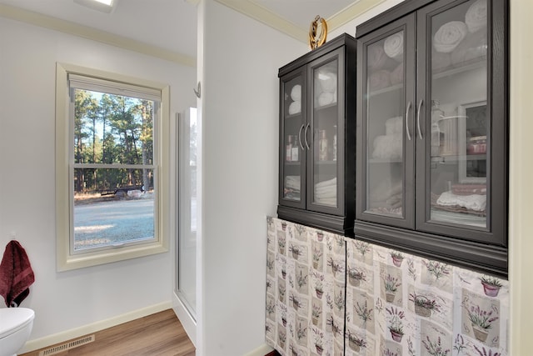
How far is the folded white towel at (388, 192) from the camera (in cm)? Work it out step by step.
Opposite edges: (370, 199), (402, 189)
Physical size: about 17.0 cm
Apparent size = sqrt((402 - 370)^2 + (199 - 189)^2) = 34 px
Focal length: about 240 px
Depth = focal length * physical size / apparent size = 240 * 17.0 / 34 = 120.0 cm
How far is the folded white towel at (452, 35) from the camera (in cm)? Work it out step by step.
Opposite edges: (461, 21), (437, 51)
Physical size: about 15.7 cm
Apparent size = sqrt((461 - 437)^2 + (51 - 21)^2) = 38 px
Depth = focal length * physical size / apparent size = 240 * 15.7 / 38 = 99.2 cm
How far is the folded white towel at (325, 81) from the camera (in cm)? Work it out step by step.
Opposite edges: (326, 69), (326, 92)
Physical size: about 13.6 cm
Apparent size = 92 - 69 = 23 px
Depth = focal length * physical size / apparent size = 240 * 13.6 / 23 = 141.9 cm
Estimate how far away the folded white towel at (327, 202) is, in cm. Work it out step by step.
Opposite edges: (315, 202), (336, 202)
Physical size: about 12.9 cm
Apparent size = 336 - 315 = 21 px
Depth = focal length * physical size / apparent size = 240 * 12.9 / 21 = 147.4 cm
